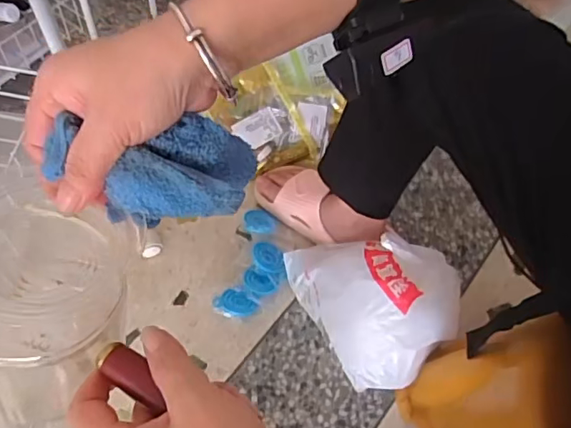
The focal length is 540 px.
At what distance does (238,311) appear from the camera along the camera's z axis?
0.78 metres

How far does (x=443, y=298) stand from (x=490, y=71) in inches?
12.33

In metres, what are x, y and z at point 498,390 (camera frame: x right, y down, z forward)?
(0.230, 0.190, 0.578)

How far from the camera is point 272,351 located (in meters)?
0.77

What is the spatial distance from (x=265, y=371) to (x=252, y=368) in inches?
0.73

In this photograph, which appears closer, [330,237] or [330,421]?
[330,421]

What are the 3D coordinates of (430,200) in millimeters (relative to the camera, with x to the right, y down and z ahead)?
(250, -23, 923)

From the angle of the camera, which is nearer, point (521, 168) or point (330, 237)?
point (521, 168)

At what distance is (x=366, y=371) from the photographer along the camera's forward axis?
26.20 inches

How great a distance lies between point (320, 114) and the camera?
2.905 feet

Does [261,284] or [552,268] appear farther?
[261,284]

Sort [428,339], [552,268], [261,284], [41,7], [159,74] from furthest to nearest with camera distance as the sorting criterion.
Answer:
1. [261,284]
2. [428,339]
3. [552,268]
4. [41,7]
5. [159,74]

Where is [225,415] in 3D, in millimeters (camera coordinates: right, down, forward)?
(-29, 96, 256)

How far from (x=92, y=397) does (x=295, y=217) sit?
0.57 m

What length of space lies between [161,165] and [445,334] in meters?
0.52

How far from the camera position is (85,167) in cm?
28.1

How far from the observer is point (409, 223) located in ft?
2.93

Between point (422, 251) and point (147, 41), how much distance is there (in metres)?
0.54

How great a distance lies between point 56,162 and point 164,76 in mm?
78

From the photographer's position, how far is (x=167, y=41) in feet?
0.86

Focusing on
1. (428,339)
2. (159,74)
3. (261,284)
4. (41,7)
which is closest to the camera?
(159,74)

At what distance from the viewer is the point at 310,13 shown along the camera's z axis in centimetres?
29.7

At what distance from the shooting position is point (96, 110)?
0.26 metres
